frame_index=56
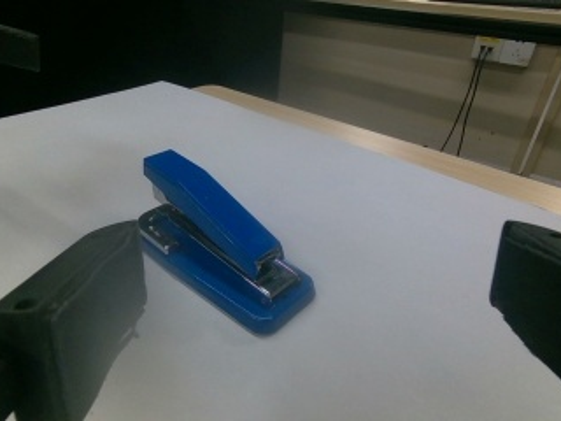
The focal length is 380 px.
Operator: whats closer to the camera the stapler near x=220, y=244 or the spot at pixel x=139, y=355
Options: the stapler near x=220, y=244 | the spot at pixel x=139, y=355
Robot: the spot at pixel x=139, y=355
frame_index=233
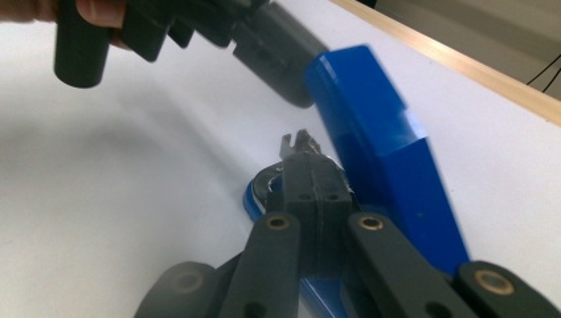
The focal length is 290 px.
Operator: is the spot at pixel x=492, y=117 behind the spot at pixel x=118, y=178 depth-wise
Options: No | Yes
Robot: Yes
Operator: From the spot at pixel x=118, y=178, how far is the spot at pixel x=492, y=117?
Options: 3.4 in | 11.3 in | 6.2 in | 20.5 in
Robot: 11.3 in
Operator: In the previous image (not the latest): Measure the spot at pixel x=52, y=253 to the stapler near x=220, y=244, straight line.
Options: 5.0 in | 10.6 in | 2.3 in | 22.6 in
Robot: 5.0 in
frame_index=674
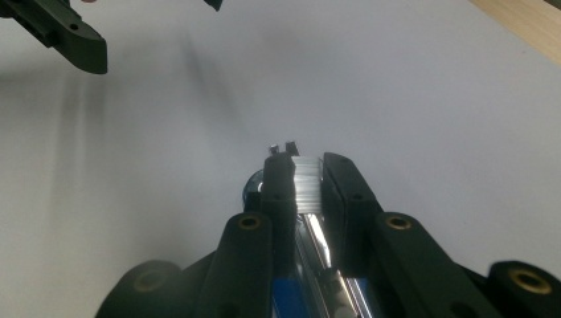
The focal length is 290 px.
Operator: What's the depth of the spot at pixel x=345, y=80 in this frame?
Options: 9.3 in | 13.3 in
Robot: 9.3 in
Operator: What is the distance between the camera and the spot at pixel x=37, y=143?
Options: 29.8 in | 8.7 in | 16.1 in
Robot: 8.7 in
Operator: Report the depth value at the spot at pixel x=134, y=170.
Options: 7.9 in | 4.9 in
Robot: 7.9 in
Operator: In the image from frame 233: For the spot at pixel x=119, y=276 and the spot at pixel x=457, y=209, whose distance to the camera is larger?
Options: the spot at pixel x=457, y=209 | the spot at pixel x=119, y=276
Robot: the spot at pixel x=457, y=209
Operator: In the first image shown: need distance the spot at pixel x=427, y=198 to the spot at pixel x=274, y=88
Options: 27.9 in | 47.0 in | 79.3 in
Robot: 47.0 in
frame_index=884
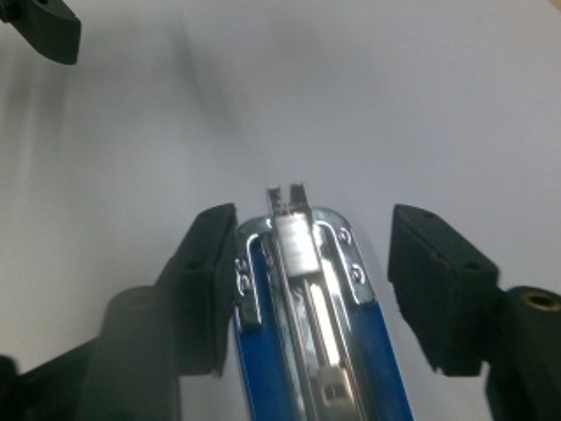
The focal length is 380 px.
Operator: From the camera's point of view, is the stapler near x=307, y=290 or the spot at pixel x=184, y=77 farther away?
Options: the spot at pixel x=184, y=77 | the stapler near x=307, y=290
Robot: the spot at pixel x=184, y=77
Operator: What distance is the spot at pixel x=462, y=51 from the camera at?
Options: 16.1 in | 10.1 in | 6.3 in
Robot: 10.1 in
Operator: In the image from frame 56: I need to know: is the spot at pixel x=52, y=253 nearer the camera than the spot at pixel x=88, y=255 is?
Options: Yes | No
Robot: No
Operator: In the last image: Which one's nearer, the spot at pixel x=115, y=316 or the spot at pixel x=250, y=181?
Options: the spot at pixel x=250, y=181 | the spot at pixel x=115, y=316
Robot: the spot at pixel x=115, y=316
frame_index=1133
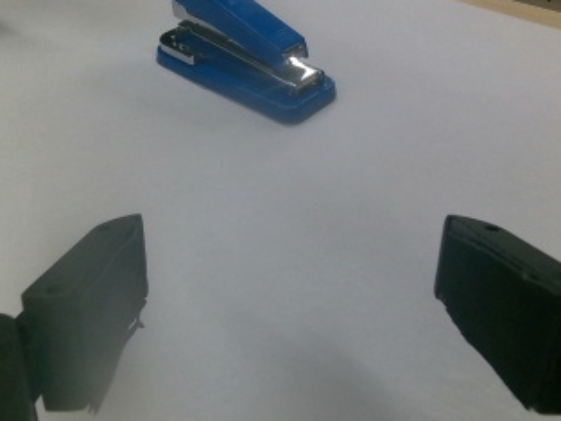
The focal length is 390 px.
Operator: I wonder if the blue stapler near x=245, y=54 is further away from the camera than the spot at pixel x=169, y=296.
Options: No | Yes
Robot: Yes
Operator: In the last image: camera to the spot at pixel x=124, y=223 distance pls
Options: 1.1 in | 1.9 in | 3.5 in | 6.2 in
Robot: 3.5 in
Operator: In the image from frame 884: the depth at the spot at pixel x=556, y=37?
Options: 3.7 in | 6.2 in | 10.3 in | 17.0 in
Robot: 10.3 in
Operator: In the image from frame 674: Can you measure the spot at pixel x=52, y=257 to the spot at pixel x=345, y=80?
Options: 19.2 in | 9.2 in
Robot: 9.2 in
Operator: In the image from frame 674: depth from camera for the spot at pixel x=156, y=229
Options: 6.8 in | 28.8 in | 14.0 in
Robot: 6.8 in
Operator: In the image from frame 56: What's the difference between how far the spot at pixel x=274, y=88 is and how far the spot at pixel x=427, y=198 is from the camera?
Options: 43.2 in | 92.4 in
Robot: 43.2 in
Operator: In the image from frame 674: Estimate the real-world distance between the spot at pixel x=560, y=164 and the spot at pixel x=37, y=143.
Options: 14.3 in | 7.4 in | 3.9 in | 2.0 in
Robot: 14.3 in
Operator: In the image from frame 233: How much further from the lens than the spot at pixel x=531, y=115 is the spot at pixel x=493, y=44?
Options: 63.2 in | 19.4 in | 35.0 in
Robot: 35.0 in
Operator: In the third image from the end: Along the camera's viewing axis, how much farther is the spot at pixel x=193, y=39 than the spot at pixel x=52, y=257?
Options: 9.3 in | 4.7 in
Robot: 4.7 in
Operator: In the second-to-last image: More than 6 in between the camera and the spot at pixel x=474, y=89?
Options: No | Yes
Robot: Yes
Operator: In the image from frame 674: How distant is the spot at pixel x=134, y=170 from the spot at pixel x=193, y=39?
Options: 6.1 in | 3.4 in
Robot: 6.1 in
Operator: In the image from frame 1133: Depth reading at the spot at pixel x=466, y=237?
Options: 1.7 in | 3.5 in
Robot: 3.5 in
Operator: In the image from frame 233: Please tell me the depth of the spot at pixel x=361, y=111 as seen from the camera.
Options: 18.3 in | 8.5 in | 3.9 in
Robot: 3.9 in
